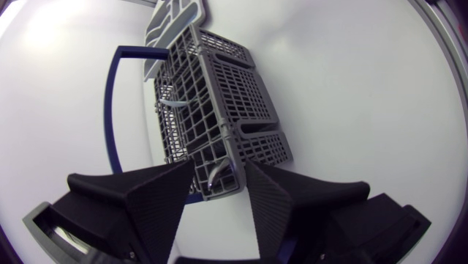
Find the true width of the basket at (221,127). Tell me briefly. Somewhere near 17.5 centimeters.
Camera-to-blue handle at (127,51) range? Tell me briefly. Estimated at 18.9 centimeters.
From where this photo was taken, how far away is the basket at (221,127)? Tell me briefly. It's roughly 15.1 centimeters from the lens.
